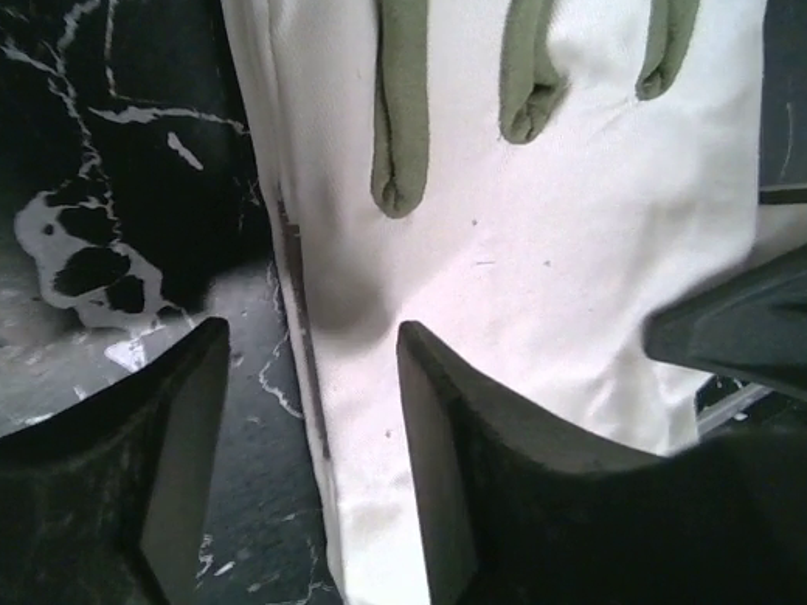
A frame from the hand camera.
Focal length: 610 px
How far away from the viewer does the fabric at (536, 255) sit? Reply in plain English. The distance between the lens and the fabric at (536, 255) is 16.8 cm.
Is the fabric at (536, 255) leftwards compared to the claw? no
